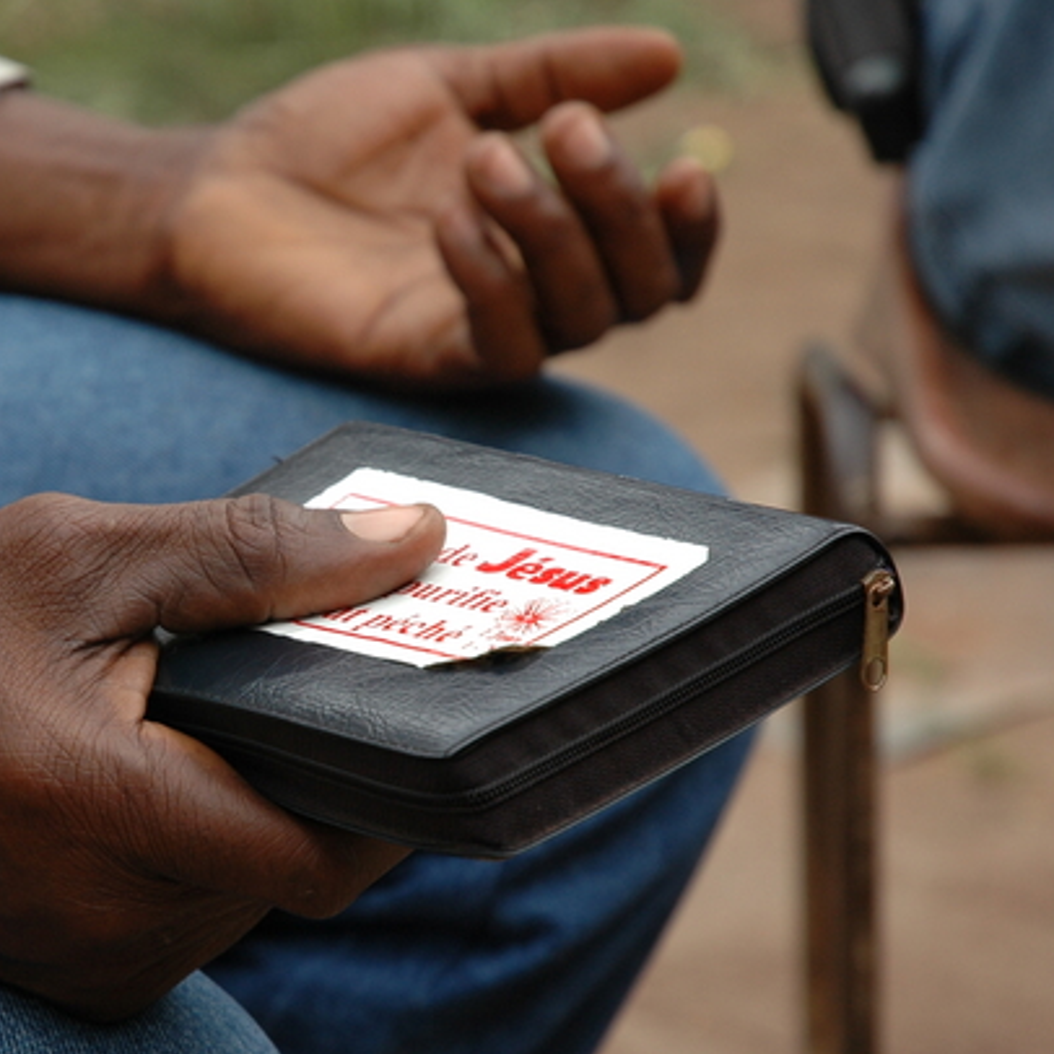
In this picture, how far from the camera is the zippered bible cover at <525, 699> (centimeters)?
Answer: Somewhere near 57.7 cm.
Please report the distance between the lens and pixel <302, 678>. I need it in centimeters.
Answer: Approximately 59.6 cm.
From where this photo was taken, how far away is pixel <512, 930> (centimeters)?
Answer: It's roughly 74.1 cm from the lens.
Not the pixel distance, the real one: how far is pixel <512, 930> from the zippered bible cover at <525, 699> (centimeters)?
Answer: roughly 17.5 cm
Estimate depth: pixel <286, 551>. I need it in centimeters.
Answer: 60.8 cm.
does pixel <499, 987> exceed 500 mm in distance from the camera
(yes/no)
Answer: yes
